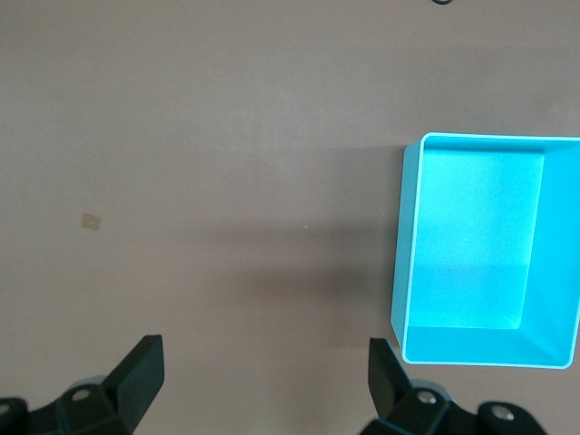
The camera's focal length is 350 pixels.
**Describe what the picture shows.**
An empty bright blue rectangular container sits on a plain greyish-beige surface, with two black gripper fingers reaching in from the bottom edge.

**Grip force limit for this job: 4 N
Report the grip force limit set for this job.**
The grip force limit is 4 N.

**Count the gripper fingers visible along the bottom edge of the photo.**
There are two gripper fingers.

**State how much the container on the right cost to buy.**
I can't tell its price from the photo.

**i need the depth for point (242, 352)
Measure in cm. Round it. Reply in plain English.**
Point (242, 352) sits 60 centimeters from the camera.

